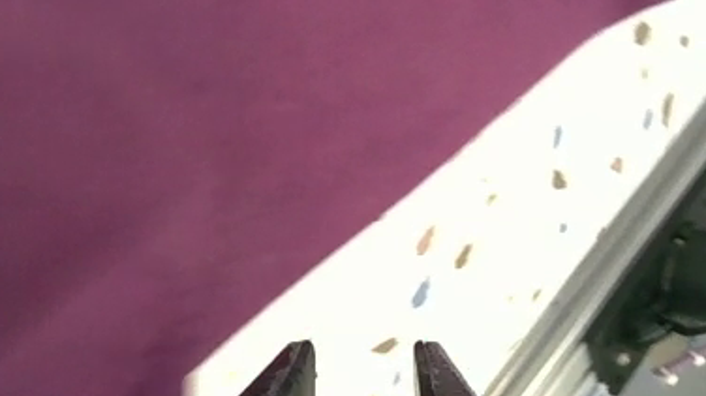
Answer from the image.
tool tip to the cloth near 169,53	3.8 inches.
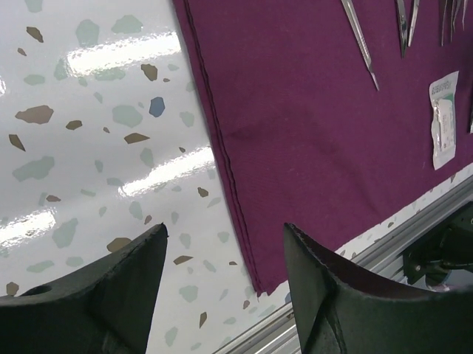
tool tip to the cloth near 295,133	6.7 inches.
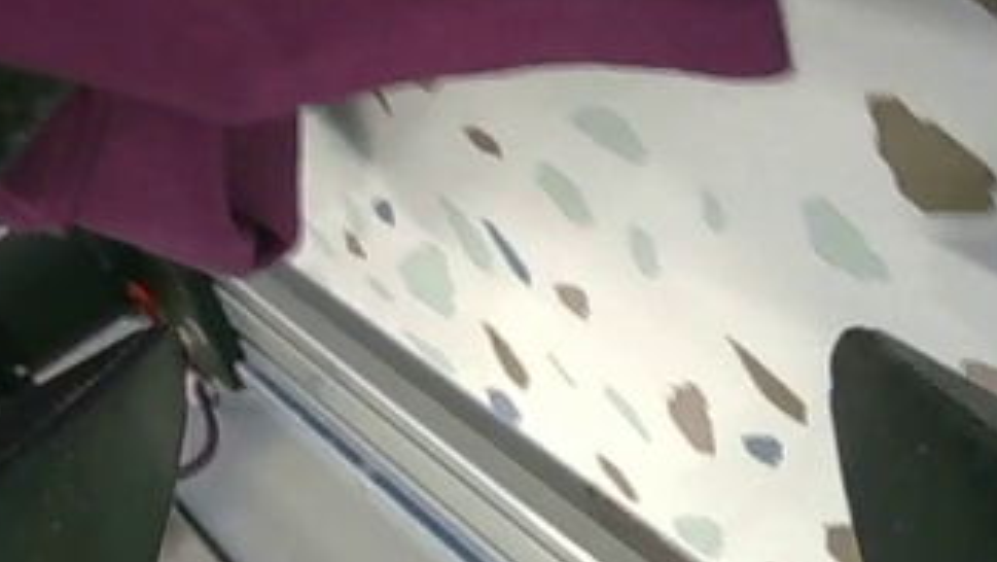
tool tip to the metal rail near 529,520	8.4 inches.
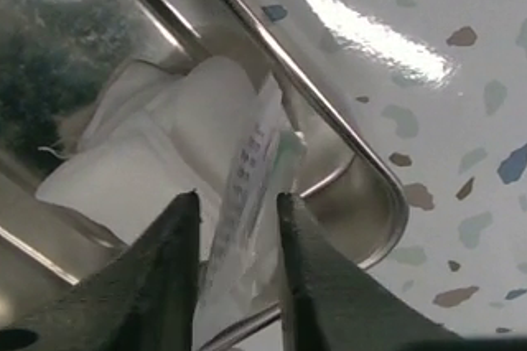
tool tip to the steel tray near 386,218	3.6 inches.
